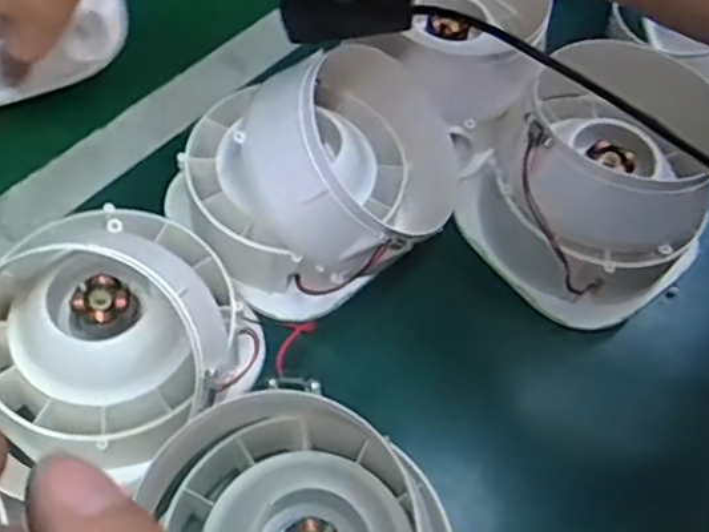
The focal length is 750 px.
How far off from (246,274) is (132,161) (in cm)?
11.5

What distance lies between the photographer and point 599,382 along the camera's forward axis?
460mm

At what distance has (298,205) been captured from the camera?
0.385 metres

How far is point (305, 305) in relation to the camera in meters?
0.436

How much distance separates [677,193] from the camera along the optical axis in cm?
39.9

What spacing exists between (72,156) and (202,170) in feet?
0.358

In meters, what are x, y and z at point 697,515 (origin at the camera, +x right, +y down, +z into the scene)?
(0.189, 0.138, 0.423)

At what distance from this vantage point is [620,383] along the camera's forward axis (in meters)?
0.460

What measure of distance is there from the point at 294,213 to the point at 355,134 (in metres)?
0.087

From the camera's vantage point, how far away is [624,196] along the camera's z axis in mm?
402

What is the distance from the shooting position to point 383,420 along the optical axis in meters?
0.432

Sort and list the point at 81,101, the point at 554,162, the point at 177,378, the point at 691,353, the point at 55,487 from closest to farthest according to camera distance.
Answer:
the point at 55,487, the point at 177,378, the point at 554,162, the point at 691,353, the point at 81,101

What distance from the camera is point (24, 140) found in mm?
544

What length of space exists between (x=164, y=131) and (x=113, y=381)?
20.4 cm

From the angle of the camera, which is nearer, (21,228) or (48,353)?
(48,353)

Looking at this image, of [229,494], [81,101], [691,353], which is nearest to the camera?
[229,494]

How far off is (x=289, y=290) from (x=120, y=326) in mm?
110

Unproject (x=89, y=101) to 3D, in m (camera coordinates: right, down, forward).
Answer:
(-0.195, -0.121, 0.545)

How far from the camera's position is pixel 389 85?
0.453m

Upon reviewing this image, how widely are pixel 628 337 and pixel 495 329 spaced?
0.265ft

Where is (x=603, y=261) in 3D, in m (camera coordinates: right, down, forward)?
(0.139, -0.003, 0.426)

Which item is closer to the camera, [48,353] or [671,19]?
[671,19]

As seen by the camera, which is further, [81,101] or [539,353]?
[81,101]
